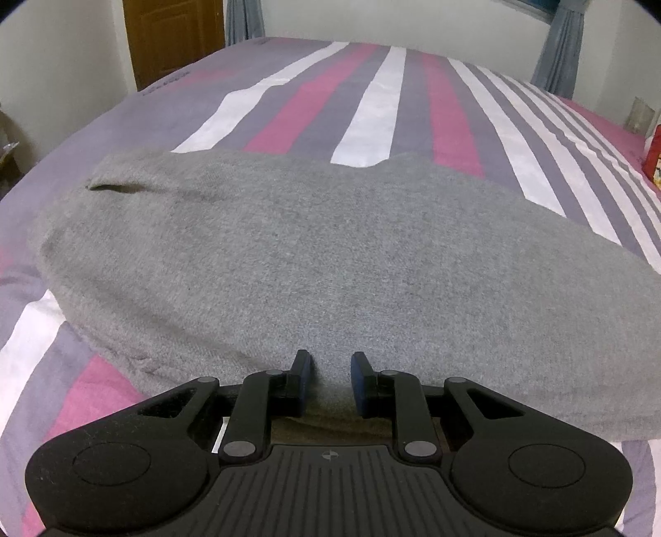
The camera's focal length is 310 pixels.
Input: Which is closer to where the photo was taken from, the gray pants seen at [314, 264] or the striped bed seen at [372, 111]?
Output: Looks like the gray pants.
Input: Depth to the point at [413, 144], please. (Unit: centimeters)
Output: Somewhere near 31.7 cm.
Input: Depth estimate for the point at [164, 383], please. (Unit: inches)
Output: Approximately 5.4 in.
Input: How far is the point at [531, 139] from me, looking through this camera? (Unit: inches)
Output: Looks like 14.9 in.
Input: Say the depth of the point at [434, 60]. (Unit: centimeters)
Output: That's 75.2 cm.
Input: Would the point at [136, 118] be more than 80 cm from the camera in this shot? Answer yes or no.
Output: No
